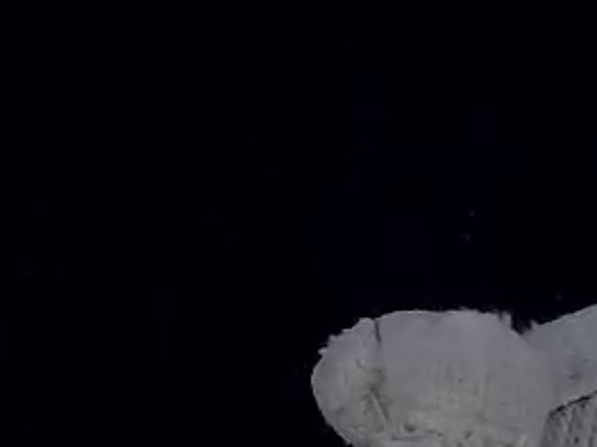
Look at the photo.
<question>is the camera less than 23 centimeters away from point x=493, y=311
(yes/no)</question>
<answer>yes</answer>
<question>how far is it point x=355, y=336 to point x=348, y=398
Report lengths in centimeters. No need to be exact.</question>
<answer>1 centimeter</answer>
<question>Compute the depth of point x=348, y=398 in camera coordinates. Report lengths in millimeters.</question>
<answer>147 millimeters</answer>
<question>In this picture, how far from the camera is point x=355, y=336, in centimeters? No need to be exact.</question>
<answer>16 centimeters</answer>
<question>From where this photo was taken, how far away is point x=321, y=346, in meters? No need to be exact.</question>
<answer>0.16 meters</answer>
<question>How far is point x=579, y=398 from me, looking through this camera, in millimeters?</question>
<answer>147 millimeters</answer>
